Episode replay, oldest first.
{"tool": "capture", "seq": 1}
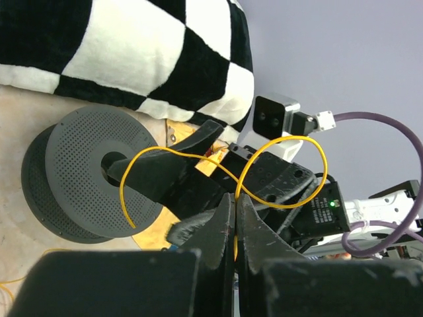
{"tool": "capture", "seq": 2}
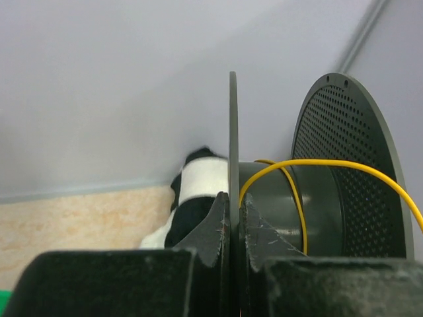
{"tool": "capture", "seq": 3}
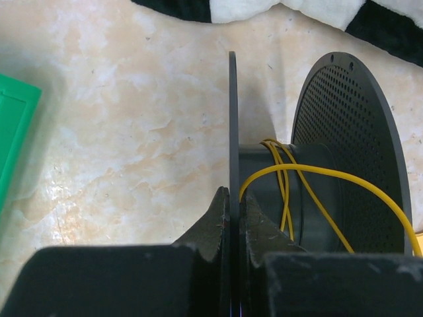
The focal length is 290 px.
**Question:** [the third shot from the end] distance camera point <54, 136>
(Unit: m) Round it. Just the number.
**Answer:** 0.37

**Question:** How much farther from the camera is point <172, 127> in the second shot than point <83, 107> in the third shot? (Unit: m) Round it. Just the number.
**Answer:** 0.57

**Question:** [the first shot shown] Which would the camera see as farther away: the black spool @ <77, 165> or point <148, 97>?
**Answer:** point <148, 97>

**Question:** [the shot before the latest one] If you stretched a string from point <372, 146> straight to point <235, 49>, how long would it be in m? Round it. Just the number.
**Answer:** 0.71

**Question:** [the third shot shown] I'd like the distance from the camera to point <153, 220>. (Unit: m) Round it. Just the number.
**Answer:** 0.31

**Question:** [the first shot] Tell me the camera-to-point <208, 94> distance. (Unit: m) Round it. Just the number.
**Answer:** 0.59

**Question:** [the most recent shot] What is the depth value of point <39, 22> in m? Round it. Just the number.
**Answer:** 0.29

